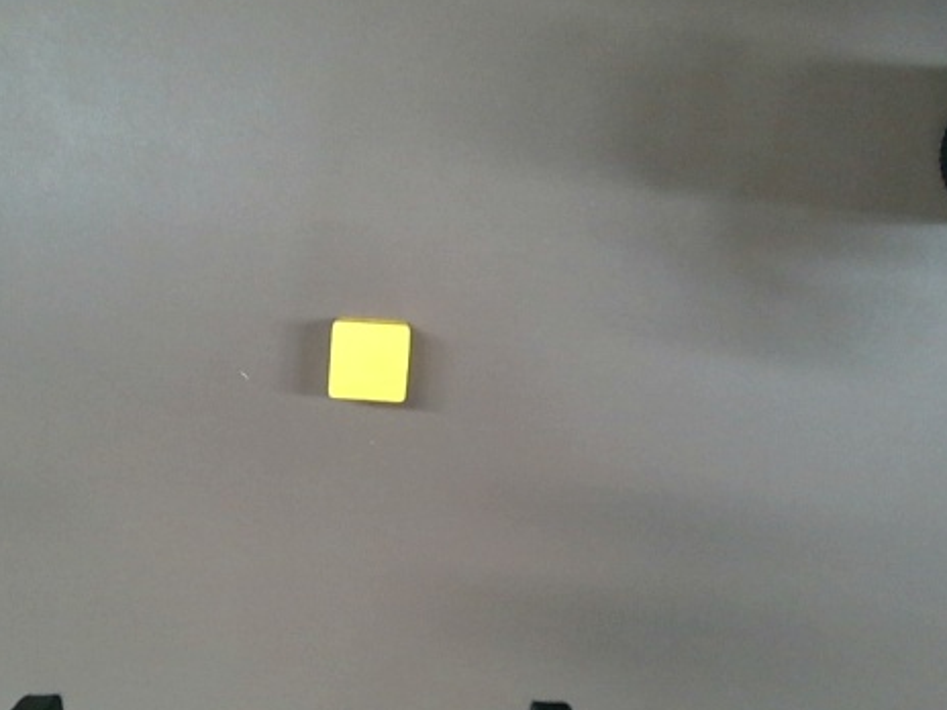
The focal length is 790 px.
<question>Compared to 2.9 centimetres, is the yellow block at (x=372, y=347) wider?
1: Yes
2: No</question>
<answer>1</answer>
